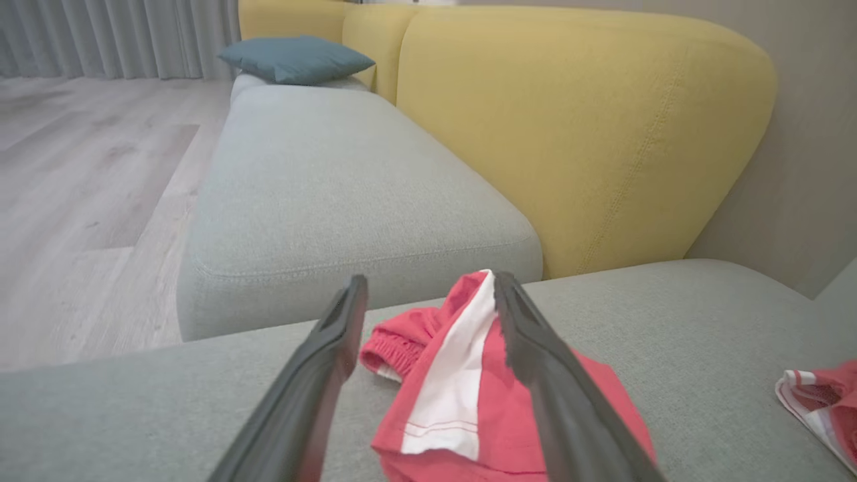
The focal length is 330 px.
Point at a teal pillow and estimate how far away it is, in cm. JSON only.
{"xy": [294, 58], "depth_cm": 124.5}
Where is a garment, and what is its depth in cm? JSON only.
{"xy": [468, 395], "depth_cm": 19.3}
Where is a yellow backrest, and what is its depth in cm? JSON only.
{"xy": [570, 133], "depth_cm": 54.5}
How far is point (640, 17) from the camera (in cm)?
49.0
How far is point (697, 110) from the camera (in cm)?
42.8
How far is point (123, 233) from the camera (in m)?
0.931
